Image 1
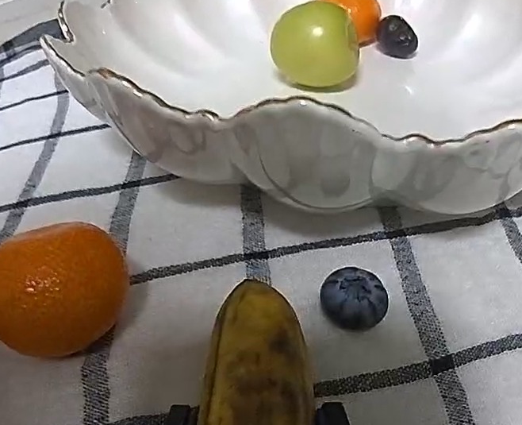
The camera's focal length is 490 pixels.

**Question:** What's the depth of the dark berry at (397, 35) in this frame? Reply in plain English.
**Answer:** The camera is 0.294 m from the dark berry at (397, 35).

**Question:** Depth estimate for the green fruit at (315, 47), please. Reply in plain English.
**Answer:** Its depth is about 0.240 m.

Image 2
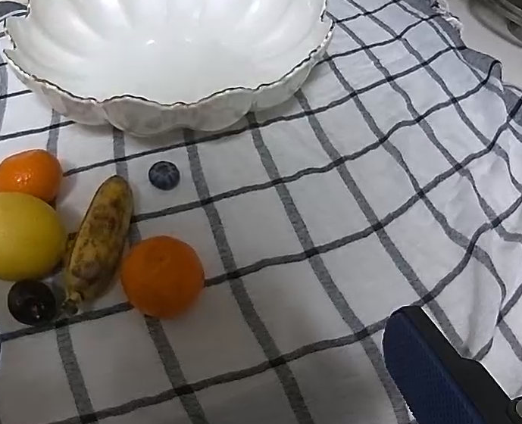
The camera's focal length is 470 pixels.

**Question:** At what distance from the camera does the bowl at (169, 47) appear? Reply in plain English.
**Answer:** About 0.433 m from the camera.

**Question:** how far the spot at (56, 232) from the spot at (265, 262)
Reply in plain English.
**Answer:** Somewhere around 0.128 m.

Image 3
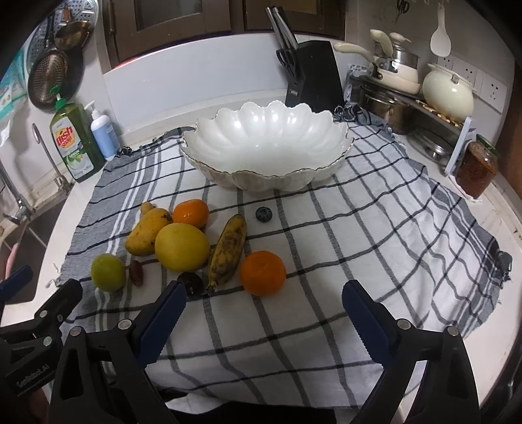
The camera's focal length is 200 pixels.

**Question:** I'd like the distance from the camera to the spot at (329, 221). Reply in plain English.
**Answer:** Estimated at 0.260 m.

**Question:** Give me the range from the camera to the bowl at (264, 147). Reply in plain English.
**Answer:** It's roughly 0.380 m from the lens.

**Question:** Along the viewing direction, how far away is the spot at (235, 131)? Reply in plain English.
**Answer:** Maybe 0.396 m.

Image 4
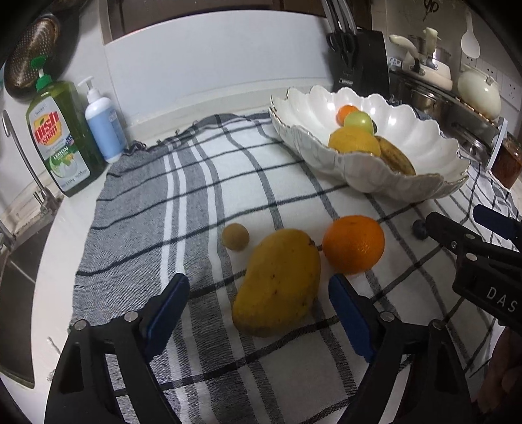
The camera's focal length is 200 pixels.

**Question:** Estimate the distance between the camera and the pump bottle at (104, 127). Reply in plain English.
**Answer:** Close to 0.253 m.

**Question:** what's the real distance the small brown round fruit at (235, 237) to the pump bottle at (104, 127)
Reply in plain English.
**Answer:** Straight line: 0.332 m.

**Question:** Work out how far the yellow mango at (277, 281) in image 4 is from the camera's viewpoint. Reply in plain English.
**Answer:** Looks like 0.111 m.

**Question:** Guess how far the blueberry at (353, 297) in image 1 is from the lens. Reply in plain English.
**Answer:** About 0.146 m.

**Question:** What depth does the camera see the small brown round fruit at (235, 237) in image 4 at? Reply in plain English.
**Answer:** Somewhere near 0.157 m.

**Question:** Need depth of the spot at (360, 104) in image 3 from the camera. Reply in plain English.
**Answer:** Around 0.492 m.

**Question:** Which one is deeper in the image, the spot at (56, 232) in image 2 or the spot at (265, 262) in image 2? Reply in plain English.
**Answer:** The spot at (265, 262) in image 2 is further.

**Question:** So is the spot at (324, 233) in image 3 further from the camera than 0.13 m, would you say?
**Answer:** Yes.

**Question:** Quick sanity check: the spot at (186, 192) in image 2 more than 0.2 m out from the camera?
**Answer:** Yes.

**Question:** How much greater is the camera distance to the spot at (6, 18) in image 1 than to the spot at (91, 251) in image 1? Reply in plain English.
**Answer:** Just about 0.284 m.

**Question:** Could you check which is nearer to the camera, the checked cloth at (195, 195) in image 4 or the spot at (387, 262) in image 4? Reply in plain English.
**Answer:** The spot at (387, 262) in image 4 is nearer.

